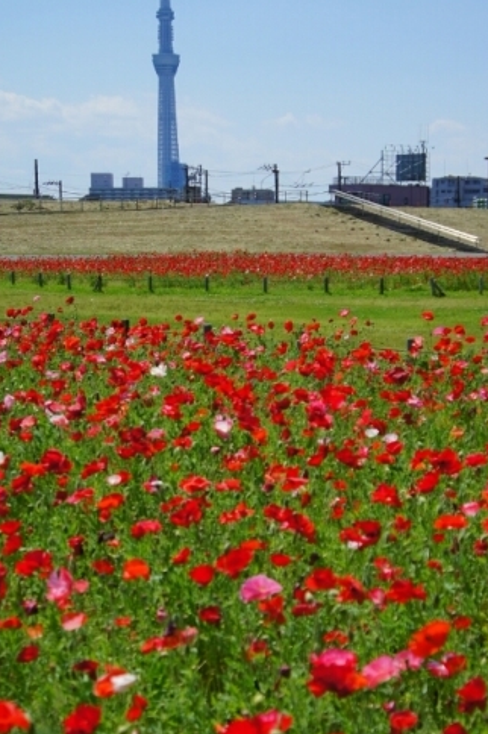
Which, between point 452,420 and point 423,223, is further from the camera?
point 423,223

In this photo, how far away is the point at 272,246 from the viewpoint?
5439cm

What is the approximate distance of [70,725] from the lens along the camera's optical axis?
7.74 ft

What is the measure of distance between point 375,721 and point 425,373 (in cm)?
622

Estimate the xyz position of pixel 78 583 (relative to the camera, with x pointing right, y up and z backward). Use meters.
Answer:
(-0.46, -0.60, -3.45)

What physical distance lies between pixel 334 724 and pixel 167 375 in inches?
280

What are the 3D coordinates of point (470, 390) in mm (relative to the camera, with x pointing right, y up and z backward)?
(1733, -178, -9455)

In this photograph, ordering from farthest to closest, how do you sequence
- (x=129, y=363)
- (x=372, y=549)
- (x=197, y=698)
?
(x=129, y=363), (x=372, y=549), (x=197, y=698)

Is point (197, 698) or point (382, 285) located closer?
point (197, 698)

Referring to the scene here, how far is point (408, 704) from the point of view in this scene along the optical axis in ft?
11.6

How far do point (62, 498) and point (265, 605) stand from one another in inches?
67.1

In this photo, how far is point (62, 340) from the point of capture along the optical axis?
1207 centimetres

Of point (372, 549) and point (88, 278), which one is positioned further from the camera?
point (88, 278)

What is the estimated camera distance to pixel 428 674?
3.52 meters

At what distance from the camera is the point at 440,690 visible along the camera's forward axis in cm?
380

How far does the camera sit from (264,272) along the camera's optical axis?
3060 cm

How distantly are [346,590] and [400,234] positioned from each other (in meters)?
55.5

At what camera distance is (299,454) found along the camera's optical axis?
6439 mm

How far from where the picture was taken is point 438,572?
4.45 meters

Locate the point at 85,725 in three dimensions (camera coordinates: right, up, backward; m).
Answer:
(-0.30, -0.69, -2.35)

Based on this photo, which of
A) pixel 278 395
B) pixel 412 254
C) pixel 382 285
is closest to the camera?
pixel 278 395

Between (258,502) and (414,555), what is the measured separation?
1.19 metres

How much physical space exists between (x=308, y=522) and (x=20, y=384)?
6.81 meters
